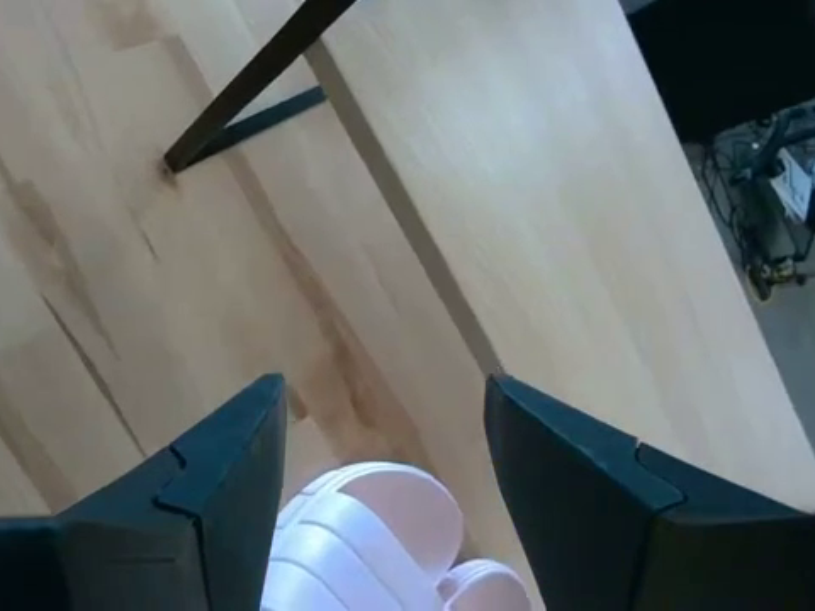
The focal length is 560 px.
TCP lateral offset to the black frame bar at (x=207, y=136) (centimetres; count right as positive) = -7
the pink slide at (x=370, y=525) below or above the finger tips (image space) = below
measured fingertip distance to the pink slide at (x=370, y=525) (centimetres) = 19
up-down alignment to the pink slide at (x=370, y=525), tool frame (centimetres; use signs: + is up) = -15
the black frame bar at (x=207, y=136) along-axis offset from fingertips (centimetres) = 17
